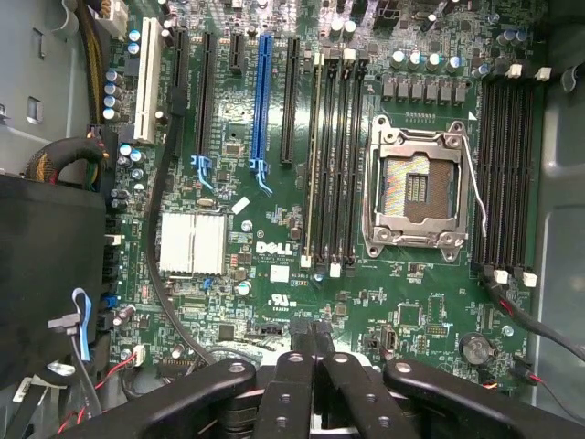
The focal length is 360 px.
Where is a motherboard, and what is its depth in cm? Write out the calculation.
Location: (338, 196)
Edge pixels: (116, 173), (536, 195)
Span in the image = sqrt((536 - 116)^2 + (195 - 173)^2) = 421 px
Physical span ≈ 30.8 cm
Distance from the camera = focal length * physical span / span in the image = 360 * 30.8 / 421 = 26.3 cm
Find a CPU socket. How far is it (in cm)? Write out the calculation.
Location: (417, 169)
Edge pixels: (413, 246), (419, 131)
Span in the image = sqrt((419 - 413)^2 + (246 - 131)^2) = 115 px
Physical span ≈ 8.3 cm
Distance from the camera = focal length * physical span / span in the image = 360 * 8.3 / 115 = 26.0 cm
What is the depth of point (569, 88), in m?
0.24
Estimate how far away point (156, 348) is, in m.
0.26
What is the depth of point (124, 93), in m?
0.26
